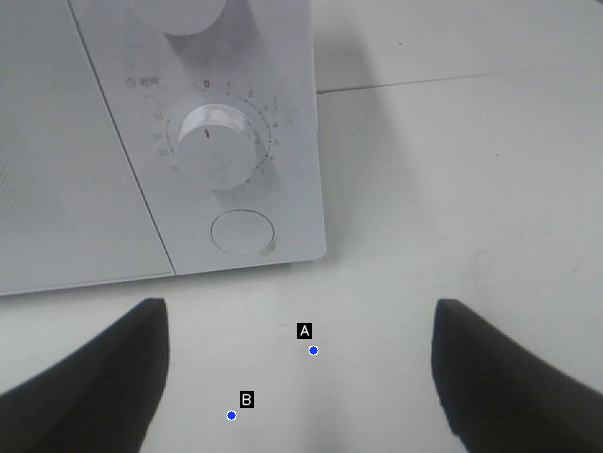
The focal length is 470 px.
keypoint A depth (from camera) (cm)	25.5
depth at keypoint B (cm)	23.3
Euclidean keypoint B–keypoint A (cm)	5.3
